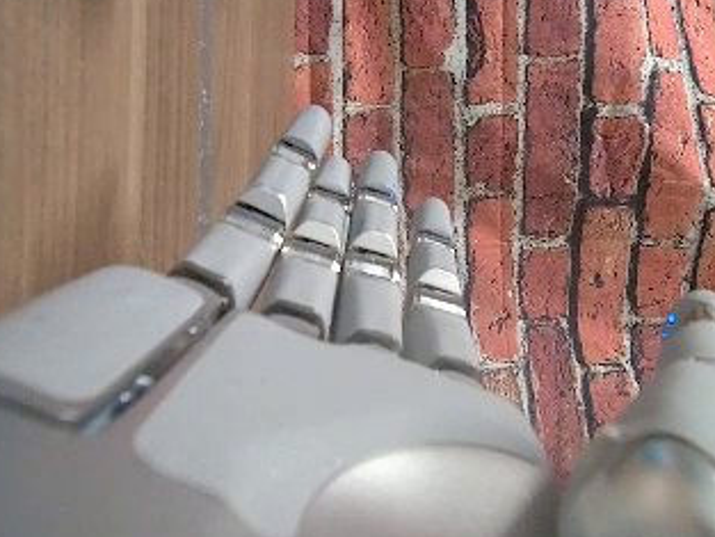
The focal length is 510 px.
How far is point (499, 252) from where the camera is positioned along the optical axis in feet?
1.959

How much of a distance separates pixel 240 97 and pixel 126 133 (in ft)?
0.552

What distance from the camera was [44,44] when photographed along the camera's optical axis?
170 mm

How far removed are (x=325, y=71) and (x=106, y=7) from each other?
39.2cm

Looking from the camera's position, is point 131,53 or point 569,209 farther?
point 569,209

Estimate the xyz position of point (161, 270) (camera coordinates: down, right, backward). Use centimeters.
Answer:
(0.0, -9.3, -26.0)

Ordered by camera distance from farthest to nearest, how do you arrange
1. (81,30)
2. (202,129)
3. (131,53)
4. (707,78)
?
(707,78)
(202,129)
(131,53)
(81,30)

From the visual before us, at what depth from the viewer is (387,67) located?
1.861 ft

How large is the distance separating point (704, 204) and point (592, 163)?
0.130 m

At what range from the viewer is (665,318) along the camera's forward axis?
59.1cm

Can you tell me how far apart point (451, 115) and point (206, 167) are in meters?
0.327

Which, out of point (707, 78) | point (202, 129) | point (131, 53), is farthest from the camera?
point (707, 78)

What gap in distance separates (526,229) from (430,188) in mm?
124

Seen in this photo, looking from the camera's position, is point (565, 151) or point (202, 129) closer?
point (202, 129)

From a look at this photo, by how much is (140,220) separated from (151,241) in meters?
0.013

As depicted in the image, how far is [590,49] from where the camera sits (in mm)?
506

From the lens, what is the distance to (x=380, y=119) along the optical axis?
1.909 feet

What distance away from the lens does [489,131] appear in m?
0.549

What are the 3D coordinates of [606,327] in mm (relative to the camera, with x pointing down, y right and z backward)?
(67, 310, -603)

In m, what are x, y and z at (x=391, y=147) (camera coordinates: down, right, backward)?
(-0.132, 0.043, -0.584)

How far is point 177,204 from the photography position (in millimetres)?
273

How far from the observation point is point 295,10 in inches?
22.45
